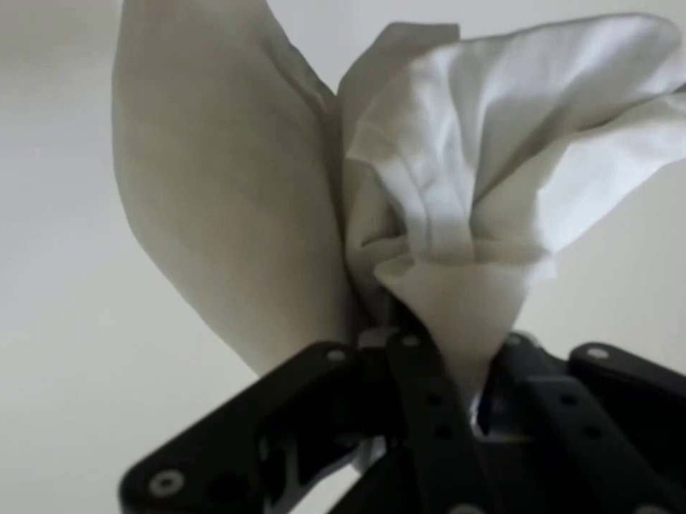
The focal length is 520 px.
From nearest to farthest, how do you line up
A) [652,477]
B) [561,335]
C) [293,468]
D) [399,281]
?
[652,477] < [293,468] < [399,281] < [561,335]

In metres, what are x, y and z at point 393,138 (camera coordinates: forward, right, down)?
(0.123, 0.012, -0.028)

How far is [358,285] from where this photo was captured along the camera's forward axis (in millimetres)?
150

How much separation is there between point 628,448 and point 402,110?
0.081 metres

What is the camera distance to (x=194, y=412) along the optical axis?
1.325 ft

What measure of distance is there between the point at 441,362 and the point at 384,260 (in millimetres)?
34

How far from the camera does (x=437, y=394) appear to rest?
0.098m

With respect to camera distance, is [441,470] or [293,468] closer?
[441,470]

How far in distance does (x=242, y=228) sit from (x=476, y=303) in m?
0.069

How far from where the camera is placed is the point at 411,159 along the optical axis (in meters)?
0.123

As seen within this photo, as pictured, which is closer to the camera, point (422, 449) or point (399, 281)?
point (422, 449)

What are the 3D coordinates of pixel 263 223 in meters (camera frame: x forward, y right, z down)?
(0.150, -0.023, -0.010)

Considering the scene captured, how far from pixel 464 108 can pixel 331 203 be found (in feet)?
0.152

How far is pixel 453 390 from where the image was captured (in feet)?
0.325

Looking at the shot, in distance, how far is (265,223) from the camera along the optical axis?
15.0 cm

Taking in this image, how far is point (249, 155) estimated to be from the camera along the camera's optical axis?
15.1cm

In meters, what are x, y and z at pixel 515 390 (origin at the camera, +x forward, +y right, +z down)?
(0.104, 0.034, 0.026)

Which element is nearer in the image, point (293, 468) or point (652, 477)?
point (652, 477)

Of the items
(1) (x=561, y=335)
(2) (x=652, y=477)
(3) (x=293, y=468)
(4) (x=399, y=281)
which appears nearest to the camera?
(2) (x=652, y=477)

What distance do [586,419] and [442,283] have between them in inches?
1.77

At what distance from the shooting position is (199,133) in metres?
0.151

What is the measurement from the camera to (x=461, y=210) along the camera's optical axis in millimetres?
130
